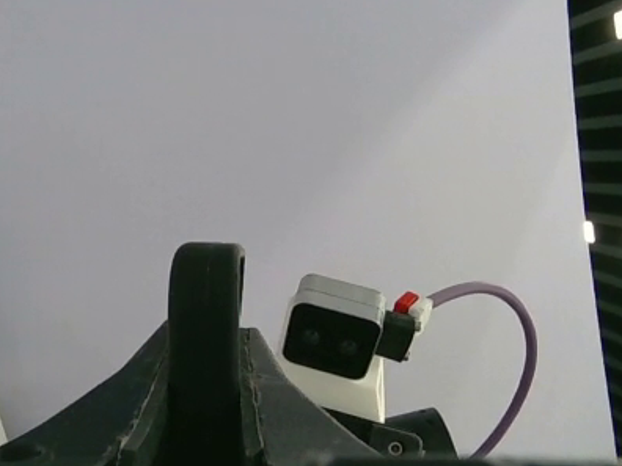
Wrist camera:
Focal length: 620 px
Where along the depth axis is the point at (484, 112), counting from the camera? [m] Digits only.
0.958

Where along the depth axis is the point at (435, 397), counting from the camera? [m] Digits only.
1.000

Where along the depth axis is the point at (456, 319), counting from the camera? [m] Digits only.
0.996

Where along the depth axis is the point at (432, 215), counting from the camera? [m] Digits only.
0.965

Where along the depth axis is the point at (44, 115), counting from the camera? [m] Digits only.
0.826

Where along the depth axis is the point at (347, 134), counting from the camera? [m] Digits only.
0.921

